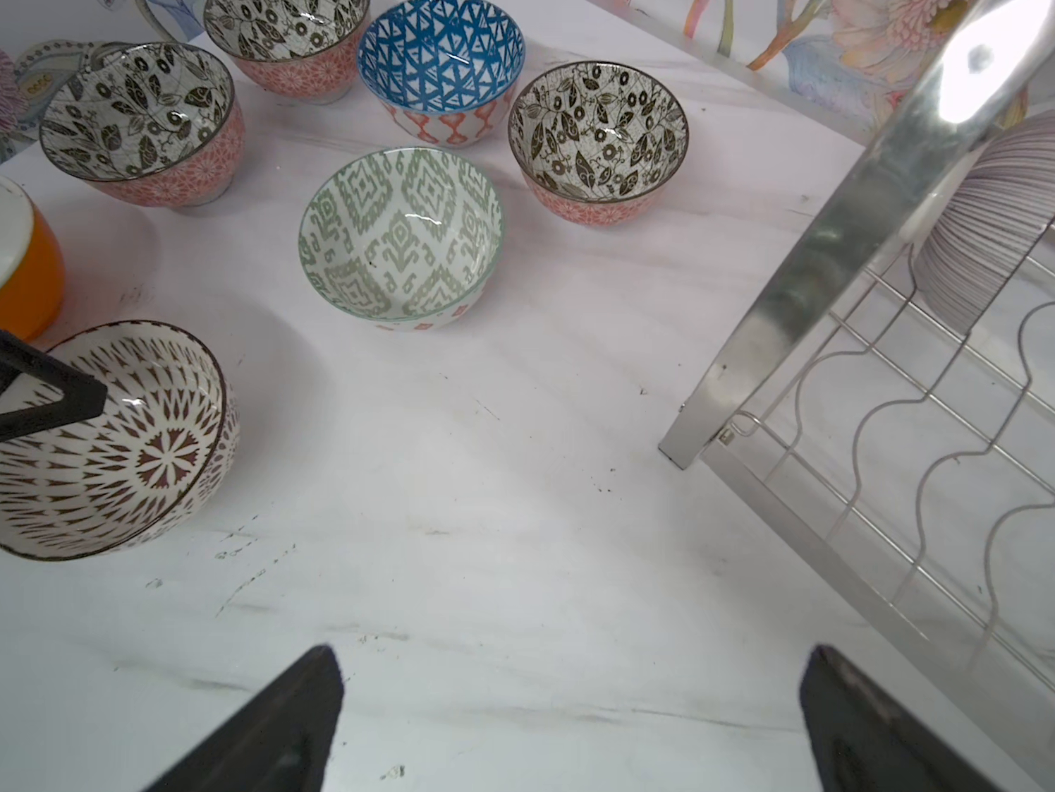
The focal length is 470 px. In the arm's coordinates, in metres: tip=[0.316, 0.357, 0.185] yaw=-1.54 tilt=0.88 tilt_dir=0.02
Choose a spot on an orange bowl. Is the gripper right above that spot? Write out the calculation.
Orange bowl: at (23, 272)
Where the gripper would land: (557, 640)
Error right in the picture ≈ -0.304 m
Error up in the picture ≈ 0.181 m
Picture right, in the arm's axes = (cos(yaw), sin(yaw)) = (cos(-1.54), sin(-1.54)) = (0.031, -1.000)
Picture up, in the arm's axes = (-sin(yaw), cos(yaw)) = (1.000, 0.031)
Move = error right · picture right + error up · picture up = -0.304 · (0.031, -1.000) + 0.181 · (1.000, 0.031) = (0.172, 0.310) m
Goal = tip + move = (0.316, 0.357) + (0.172, 0.310) = (0.488, 0.667) m
Length of the move = √(0.172² + 0.310²) = 0.355 m
Lined up (within 0.02 m)? 0.355 ≥ 0.02, so no
